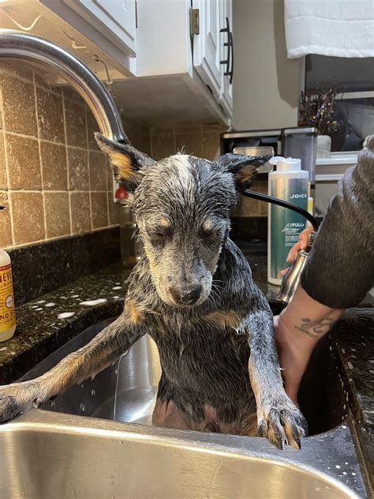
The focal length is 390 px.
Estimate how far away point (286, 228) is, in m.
1.180
